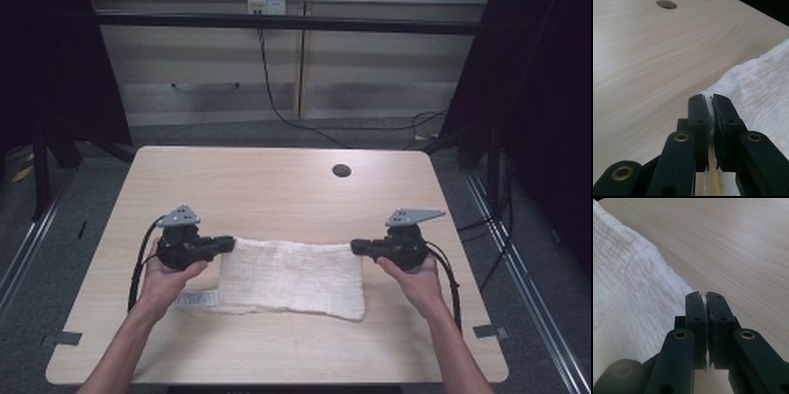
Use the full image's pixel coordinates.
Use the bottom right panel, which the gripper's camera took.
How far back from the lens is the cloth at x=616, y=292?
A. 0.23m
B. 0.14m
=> A.
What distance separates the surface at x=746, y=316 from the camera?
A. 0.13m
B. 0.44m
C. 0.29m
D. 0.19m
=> D.
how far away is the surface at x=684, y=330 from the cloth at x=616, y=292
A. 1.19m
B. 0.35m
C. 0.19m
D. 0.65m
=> C.
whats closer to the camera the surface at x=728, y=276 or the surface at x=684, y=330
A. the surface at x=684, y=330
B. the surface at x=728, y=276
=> A.
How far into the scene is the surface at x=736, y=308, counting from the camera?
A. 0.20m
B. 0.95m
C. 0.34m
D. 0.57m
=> A.
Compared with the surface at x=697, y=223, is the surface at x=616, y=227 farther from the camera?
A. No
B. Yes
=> A.
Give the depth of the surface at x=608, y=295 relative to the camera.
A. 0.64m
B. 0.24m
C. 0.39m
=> B.
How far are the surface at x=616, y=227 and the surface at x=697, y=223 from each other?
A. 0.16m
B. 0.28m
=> A.
